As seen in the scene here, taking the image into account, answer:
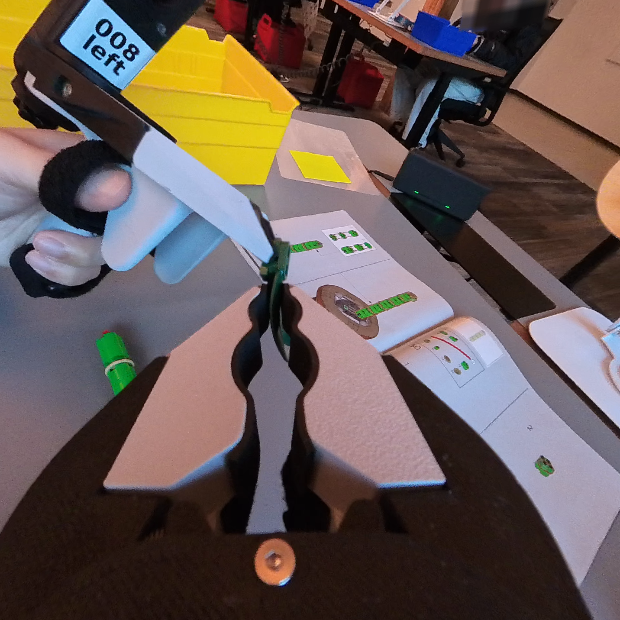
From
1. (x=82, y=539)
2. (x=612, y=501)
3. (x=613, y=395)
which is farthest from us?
(x=613, y=395)

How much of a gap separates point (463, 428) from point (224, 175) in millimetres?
396

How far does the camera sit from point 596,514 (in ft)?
0.91

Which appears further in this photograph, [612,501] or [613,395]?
[613,395]

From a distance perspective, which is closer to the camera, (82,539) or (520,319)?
(82,539)

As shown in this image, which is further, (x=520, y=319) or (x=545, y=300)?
(x=545, y=300)

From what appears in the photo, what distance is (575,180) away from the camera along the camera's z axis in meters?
3.99

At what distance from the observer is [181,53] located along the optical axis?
0.45 metres

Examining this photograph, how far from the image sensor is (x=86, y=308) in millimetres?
245

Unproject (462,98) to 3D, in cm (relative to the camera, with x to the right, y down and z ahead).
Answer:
(100.1, -141.9, 248.7)

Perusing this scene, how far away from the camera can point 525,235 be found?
8.370ft

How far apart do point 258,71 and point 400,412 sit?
0.47 m

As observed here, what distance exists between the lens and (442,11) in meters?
2.87

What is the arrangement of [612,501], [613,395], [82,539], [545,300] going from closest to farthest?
1. [82,539]
2. [612,501]
3. [613,395]
4. [545,300]

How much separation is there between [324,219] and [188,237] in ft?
0.93

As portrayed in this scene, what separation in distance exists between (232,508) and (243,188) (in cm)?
35.0

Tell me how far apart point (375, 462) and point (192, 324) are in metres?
0.23

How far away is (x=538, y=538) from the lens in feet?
0.19

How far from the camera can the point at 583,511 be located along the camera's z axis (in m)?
0.28

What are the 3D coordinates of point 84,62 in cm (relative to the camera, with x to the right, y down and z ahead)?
(-12.3, -13.3, 18.1)

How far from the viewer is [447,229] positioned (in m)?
0.53

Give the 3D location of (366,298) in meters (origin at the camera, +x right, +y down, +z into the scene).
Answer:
(0.053, -0.010, 0.356)

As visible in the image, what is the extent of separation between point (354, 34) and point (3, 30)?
2573 millimetres
